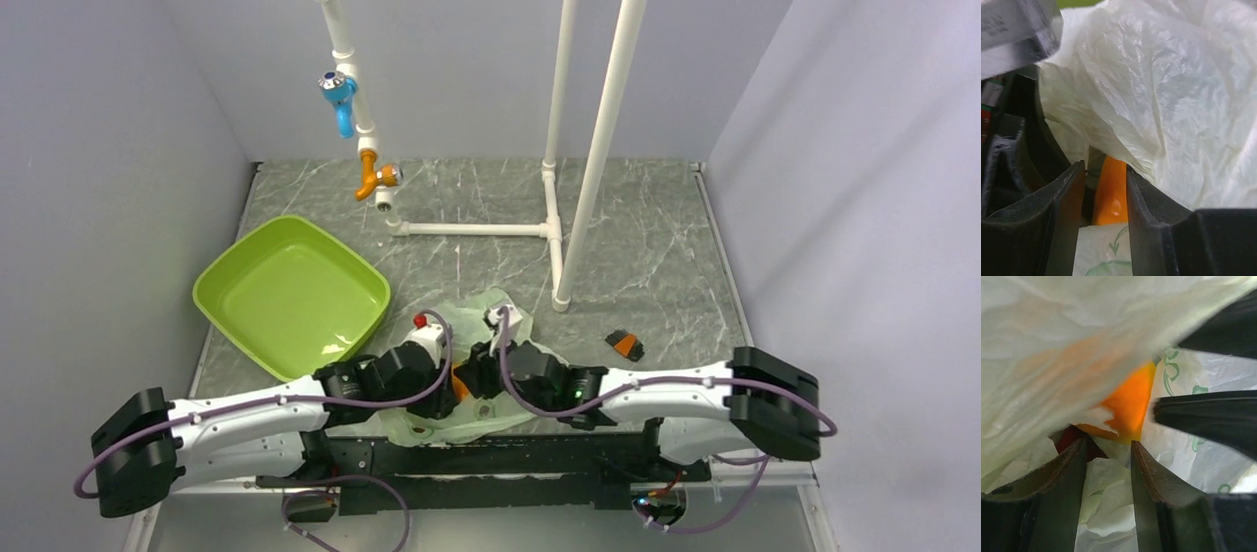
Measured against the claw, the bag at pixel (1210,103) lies right.
